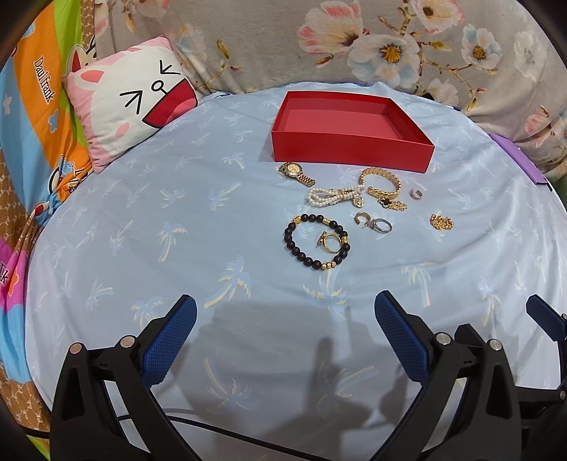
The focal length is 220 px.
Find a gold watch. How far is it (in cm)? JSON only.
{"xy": [292, 170], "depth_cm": 27.5}
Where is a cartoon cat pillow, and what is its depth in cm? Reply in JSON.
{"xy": [127, 95], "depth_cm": 34.7}
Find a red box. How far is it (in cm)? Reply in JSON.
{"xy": [321, 127], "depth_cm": 38.2}
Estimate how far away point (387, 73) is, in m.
0.465
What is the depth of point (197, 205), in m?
0.256
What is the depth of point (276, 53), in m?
0.465
